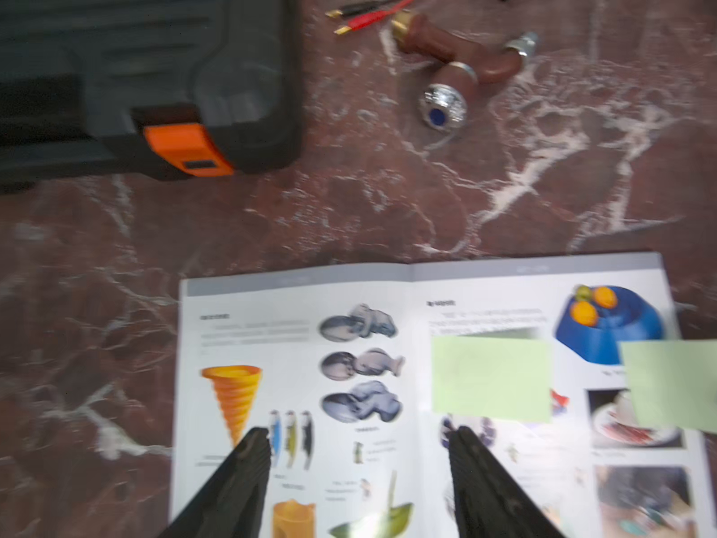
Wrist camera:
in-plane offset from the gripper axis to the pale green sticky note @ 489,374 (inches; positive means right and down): 3.7, 3.0
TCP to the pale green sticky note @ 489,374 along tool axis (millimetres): 100
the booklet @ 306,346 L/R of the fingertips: left
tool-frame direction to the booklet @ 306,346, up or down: down
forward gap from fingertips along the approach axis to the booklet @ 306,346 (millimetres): 113
